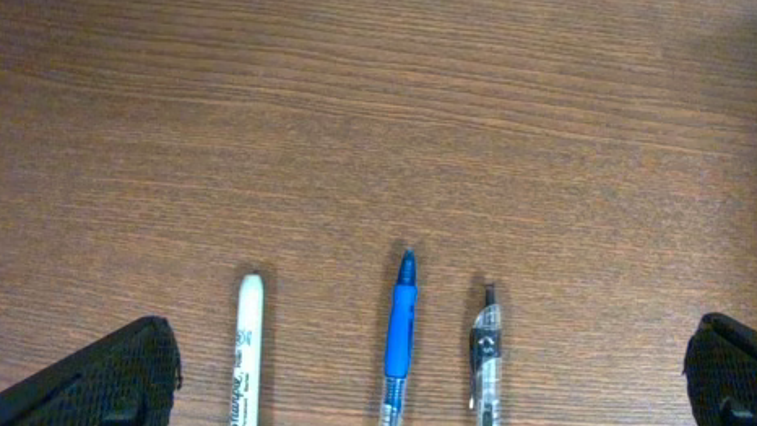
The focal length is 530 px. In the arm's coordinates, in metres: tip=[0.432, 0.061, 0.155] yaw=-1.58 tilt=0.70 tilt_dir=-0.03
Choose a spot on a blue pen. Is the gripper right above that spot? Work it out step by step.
Blue pen: at (405, 291)
Going straight down, the gripper lands at: (432, 311)
Offset right in the picture ≈ -0.013 m
Offset up in the picture ≈ 0.009 m
Picture right, in the arm's axes = (cos(yaw), sin(yaw)) = (cos(-1.58), sin(-1.58)) = (-0.009, -1.000)
Picture up, in the arm's axes = (-sin(yaw), cos(yaw)) = (1.000, -0.009)
Move = offset right · picture right + offset up · picture up = -0.013 · (-0.009, -1.000) + 0.009 · (1.000, -0.009) = (0.009, 0.013) m
Goal = tip + move = (0.432, 0.061) + (0.009, 0.013) = (0.441, 0.074) m
Distance to move = √(0.009² + 0.013²) = 0.016 m
Lined up (within 0.02 m)? 0.016 < 0.02, so yes
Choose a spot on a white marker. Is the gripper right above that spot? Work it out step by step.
White marker: at (250, 295)
Going straight down, the gripper lands at: (432, 311)
Offset right in the picture ≈ -0.085 m
Offset up in the picture ≈ 0.006 m
Picture right, in the arm's axes = (cos(yaw), sin(yaw)) = (cos(-1.58), sin(-1.58)) = (-0.009, -1.000)
Picture up, in the arm's axes = (-sin(yaw), cos(yaw)) = (1.000, -0.009)
Move = offset right · picture right + offset up · picture up = -0.085 · (-0.009, -1.000) + 0.006 · (1.000, -0.009) = (0.007, 0.085) m
Goal = tip + move = (0.432, 0.061) + (0.007, 0.085) = (0.439, 0.146) m
Distance to move = √(0.007² + 0.085²) = 0.085 m
Lined up (within 0.02 m)? 0.085 ≥ 0.02, so no
